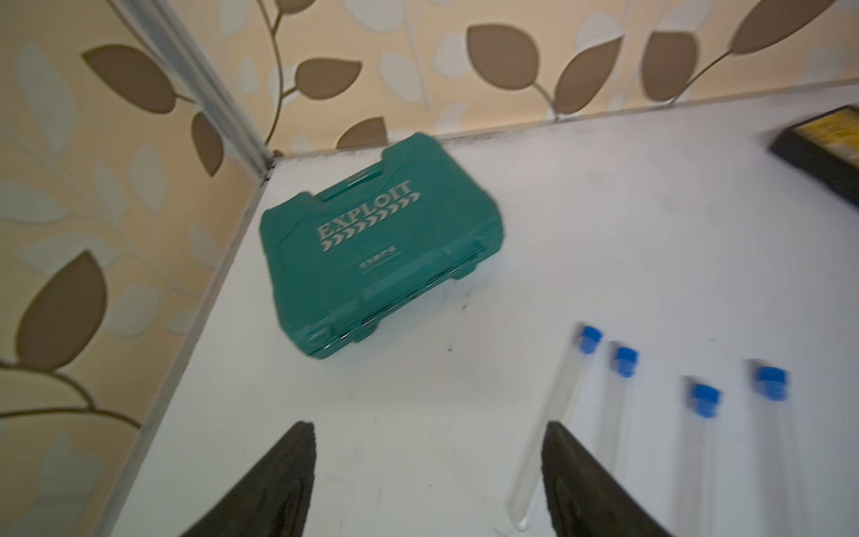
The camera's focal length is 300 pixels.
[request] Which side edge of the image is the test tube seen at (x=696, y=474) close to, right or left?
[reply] Right.
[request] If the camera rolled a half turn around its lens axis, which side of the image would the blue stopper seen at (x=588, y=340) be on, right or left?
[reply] Left.
